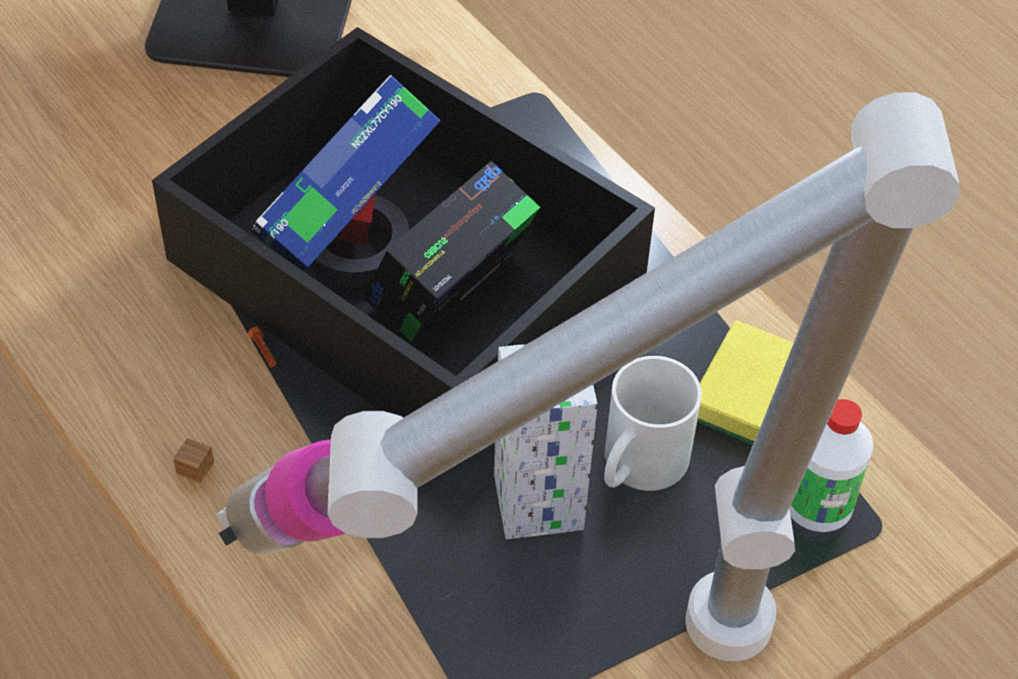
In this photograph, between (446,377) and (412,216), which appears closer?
(446,377)

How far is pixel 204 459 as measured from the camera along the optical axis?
169.8 centimetres

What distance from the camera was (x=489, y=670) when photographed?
1593 mm

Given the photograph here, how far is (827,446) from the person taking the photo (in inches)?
63.36

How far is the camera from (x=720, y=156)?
10.345ft

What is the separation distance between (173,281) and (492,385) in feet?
2.49

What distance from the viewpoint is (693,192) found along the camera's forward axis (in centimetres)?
309.7

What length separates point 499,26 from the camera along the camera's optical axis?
3.35 meters

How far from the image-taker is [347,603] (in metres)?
1.63

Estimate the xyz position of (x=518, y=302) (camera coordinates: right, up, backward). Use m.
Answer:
(0.009, 0.038, -1.852)

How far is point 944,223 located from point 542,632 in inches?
66.10

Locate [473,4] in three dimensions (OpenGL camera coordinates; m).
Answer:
(-0.066, 0.630, -3.383)

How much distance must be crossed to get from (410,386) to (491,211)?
0.21 metres

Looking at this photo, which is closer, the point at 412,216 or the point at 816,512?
the point at 816,512

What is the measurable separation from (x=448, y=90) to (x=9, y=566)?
1.14 metres

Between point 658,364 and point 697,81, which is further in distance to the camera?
point 697,81

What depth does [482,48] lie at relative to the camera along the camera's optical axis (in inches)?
82.48
